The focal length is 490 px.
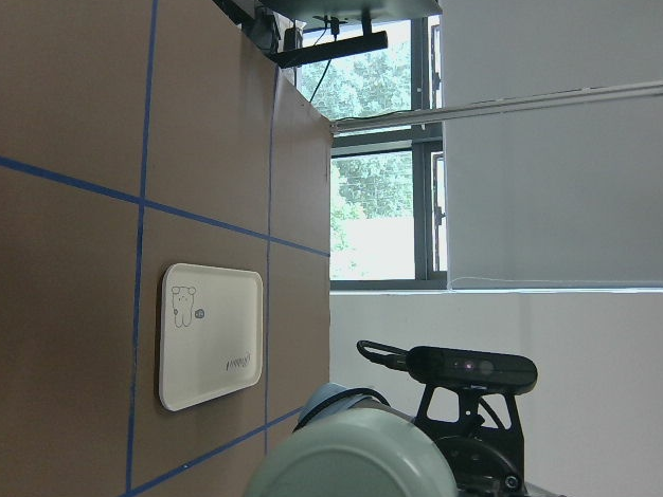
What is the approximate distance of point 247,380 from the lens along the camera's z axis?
0.958m

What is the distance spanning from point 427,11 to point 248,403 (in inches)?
37.91

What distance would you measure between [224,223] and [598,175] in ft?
6.290

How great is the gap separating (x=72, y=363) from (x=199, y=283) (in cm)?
26.8

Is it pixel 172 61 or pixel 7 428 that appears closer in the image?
pixel 7 428

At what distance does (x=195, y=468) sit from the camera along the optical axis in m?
0.795

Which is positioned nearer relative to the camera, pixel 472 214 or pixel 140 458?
pixel 140 458

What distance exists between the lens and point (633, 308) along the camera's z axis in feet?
6.564

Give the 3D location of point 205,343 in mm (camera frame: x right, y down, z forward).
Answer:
(-212, 161, 832)

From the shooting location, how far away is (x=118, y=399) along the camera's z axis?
2.109ft

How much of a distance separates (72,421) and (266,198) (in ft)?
1.981

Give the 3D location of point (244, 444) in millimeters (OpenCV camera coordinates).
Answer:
(-167, 376, 941)

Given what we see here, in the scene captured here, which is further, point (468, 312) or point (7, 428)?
point (468, 312)

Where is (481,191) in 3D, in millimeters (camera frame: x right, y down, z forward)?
(723, -274, 2377)

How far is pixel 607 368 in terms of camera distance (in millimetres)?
2008

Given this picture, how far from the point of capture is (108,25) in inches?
25.37

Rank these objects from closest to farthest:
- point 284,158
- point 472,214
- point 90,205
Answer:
1. point 90,205
2. point 284,158
3. point 472,214

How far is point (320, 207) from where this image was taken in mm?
1370

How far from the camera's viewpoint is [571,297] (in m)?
2.089

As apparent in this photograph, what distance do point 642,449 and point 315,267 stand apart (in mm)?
1604

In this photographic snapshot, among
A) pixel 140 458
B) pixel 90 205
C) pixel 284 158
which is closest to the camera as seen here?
pixel 90 205

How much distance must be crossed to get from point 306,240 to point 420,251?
144.8cm

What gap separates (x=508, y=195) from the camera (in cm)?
233.0
